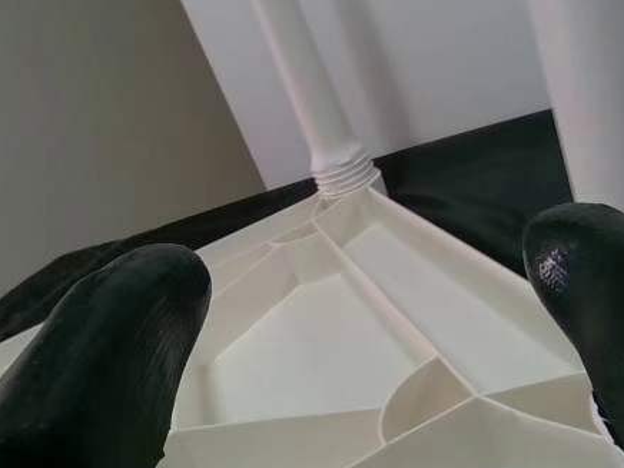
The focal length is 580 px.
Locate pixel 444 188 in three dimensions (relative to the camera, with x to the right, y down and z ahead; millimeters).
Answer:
(111, -39, 484)

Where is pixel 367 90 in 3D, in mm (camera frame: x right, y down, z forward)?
(47, -123, 490)

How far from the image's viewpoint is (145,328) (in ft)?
0.245

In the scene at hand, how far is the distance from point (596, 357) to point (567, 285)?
1.1 centimetres

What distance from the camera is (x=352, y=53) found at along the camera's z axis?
1.580 ft

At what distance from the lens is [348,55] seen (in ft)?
1.586

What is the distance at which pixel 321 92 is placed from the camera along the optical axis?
49.9 cm

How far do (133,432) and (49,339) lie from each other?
0.61 inches

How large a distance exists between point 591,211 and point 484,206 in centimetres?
33.8

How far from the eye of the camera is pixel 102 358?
0.219 feet

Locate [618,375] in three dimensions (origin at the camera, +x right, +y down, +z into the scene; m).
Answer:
(0.041, 0.019, 0.077)

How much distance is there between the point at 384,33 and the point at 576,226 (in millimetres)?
411

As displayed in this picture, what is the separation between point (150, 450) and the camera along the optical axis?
0.261 ft

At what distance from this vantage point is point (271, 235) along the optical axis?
455mm

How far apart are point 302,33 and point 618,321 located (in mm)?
440

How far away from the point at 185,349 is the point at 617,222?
0.069m

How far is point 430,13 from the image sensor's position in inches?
17.62

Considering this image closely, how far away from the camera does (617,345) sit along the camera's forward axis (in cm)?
7.6
